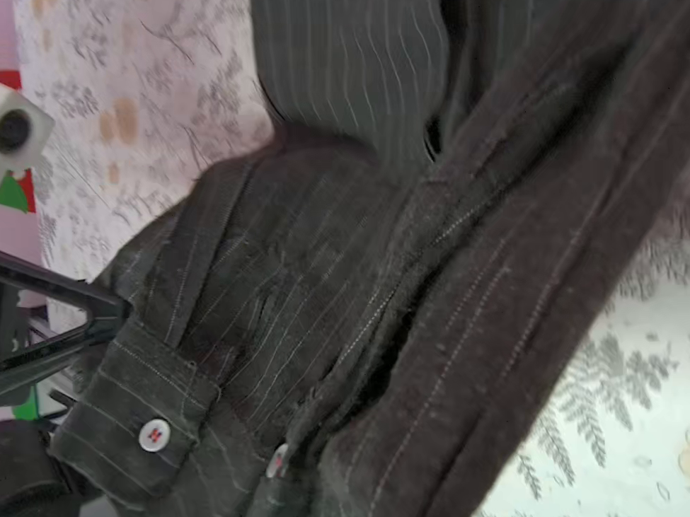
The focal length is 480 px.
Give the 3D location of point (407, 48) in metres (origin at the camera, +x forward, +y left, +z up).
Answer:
(0.216, -0.029, 0.090)

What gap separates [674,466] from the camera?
17.8 centimetres

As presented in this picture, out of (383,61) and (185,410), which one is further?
(383,61)

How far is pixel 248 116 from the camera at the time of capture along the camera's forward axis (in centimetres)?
32.7

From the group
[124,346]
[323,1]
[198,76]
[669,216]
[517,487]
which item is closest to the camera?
[669,216]

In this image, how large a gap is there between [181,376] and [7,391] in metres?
0.072

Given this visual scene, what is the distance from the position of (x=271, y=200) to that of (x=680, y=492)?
7.94 inches

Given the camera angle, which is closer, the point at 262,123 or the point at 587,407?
the point at 587,407

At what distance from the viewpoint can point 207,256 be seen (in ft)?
0.666

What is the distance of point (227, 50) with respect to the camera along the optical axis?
331 millimetres

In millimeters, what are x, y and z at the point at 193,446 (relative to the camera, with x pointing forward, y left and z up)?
(185, 55, -66)

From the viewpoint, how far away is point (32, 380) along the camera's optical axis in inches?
8.15

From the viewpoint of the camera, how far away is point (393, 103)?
22.7cm

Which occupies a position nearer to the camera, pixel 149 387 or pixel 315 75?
pixel 149 387

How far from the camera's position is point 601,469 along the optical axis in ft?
0.649

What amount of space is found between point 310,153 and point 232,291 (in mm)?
81

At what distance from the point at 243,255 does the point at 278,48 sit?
0.131m

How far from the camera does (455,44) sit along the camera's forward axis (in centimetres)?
20.3

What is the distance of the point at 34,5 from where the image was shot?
53.7cm

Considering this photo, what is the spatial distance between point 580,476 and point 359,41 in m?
0.219

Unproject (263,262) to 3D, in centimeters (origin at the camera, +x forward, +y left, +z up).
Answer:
(20.4, 3.3, -0.2)

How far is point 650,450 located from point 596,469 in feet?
0.082

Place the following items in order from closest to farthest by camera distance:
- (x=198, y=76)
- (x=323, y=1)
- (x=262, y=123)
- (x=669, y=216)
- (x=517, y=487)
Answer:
1. (x=669, y=216)
2. (x=517, y=487)
3. (x=323, y=1)
4. (x=262, y=123)
5. (x=198, y=76)
